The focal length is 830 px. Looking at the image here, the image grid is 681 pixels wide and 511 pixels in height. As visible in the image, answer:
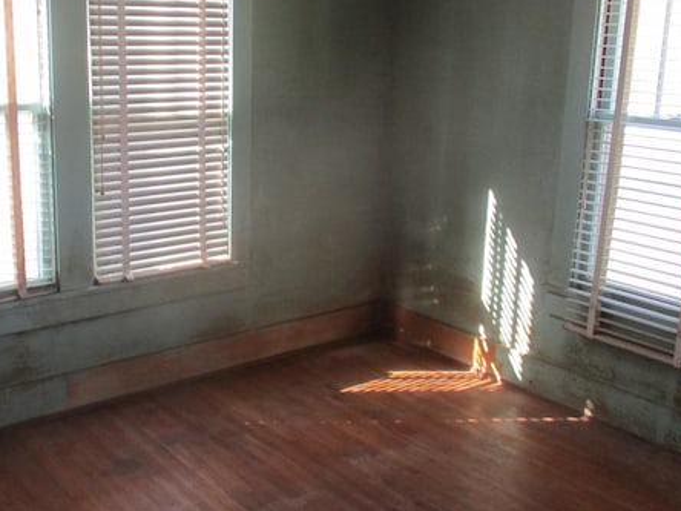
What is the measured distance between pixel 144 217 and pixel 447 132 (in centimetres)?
174

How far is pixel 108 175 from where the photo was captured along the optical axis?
3.75 meters

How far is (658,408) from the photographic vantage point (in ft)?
12.7

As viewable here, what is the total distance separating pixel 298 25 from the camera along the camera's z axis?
4343mm

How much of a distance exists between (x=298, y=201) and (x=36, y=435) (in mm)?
1823

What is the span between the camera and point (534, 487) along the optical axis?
11.4ft

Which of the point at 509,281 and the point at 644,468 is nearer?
the point at 644,468

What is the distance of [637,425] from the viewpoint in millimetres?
3974

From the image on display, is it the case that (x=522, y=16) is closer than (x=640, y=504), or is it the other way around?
(x=640, y=504)

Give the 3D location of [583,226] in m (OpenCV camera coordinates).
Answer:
(1.14, -0.14, 4.01)

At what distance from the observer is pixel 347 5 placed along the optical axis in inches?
178

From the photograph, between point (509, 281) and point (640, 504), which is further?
point (509, 281)

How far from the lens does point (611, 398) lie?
4047mm

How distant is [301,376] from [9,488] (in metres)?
1.65

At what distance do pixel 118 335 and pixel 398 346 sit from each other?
1.72 m

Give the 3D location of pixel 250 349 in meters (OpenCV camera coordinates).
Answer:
(-0.49, 0.51, 4.55)

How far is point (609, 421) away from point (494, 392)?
572 mm

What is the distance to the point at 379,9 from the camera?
4688mm

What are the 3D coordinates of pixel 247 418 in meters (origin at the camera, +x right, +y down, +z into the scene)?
(-0.44, 0.77, 3.94)

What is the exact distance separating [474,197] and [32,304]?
2.33 m

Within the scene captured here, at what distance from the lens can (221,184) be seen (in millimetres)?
4199
